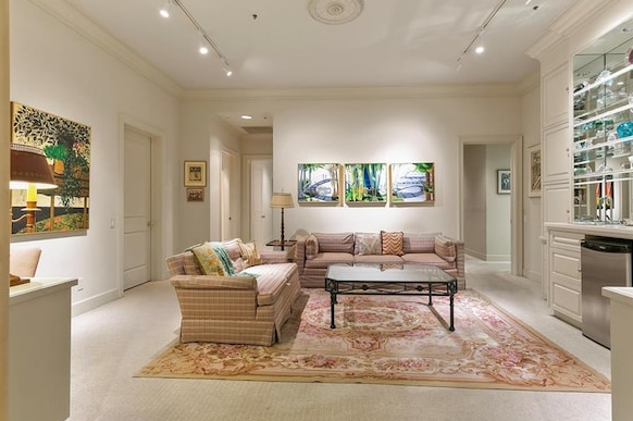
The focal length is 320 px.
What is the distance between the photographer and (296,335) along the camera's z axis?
2911mm

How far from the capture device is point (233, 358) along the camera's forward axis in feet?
8.15

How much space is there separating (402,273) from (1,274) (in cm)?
304

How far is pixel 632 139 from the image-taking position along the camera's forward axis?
266 cm

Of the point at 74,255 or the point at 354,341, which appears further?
the point at 74,255

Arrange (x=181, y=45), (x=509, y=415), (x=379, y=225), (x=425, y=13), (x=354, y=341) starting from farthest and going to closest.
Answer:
(x=379, y=225), (x=181, y=45), (x=425, y=13), (x=354, y=341), (x=509, y=415)

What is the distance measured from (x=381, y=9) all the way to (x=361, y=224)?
10.6 ft

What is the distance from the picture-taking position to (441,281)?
299 cm

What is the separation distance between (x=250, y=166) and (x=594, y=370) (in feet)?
22.3

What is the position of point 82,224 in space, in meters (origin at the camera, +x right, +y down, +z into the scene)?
(-2.52, 0.15, 3.56)

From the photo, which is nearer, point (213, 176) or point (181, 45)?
point (181, 45)

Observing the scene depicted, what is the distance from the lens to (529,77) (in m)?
4.84

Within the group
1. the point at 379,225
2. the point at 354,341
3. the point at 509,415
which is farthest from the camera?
the point at 379,225

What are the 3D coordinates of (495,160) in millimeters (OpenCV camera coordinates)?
(3834, -1072, 6837)

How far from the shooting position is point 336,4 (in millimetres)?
3148

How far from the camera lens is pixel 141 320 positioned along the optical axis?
336 centimetres

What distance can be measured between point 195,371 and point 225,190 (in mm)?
4874

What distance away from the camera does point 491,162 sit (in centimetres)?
686

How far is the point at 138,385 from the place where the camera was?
2134 mm

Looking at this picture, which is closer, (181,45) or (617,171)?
(617,171)

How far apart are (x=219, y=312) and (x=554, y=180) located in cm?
386

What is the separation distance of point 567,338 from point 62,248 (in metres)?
4.83

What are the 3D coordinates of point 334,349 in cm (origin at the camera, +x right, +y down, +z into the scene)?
(15, 112, 262)
